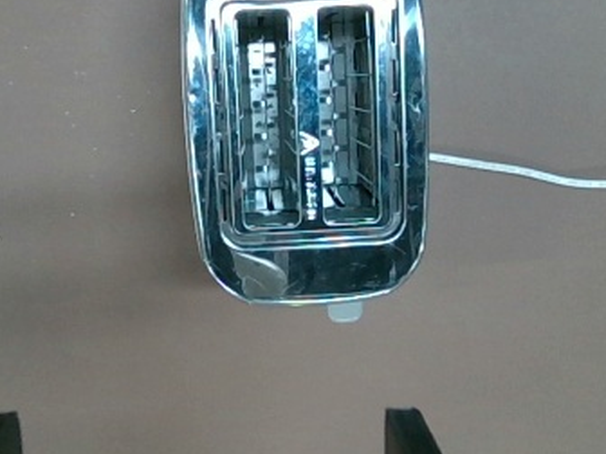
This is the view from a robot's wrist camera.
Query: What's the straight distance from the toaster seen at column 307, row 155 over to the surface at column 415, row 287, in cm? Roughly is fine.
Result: 25 centimeters
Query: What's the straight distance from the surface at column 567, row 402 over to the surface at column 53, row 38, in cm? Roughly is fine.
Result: 58 centimeters
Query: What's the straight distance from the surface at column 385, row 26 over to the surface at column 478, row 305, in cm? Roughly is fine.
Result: 32 centimeters
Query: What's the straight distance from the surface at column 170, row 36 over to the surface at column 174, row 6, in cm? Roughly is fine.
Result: 3 centimeters
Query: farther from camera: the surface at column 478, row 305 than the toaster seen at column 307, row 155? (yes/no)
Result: yes
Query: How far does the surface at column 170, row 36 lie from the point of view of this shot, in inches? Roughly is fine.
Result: 23 inches
